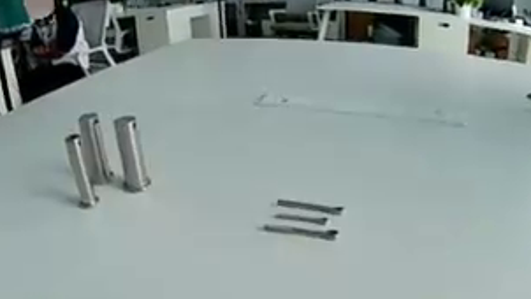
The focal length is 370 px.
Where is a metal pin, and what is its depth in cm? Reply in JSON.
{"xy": [136, 178], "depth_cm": 32.2}
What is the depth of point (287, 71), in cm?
68.8
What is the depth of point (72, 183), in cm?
34.8
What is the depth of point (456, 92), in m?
0.53
